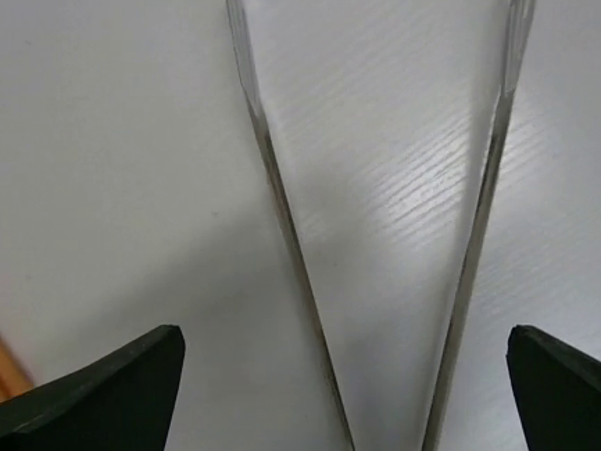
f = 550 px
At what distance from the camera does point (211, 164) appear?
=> About 26.9 cm.
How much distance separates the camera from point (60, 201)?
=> About 27.6 cm.
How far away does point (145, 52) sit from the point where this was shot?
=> About 27.2 cm.
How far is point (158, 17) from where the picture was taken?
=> About 27.1 cm.
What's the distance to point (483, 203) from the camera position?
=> About 25.5 cm.
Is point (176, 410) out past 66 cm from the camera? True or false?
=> False.
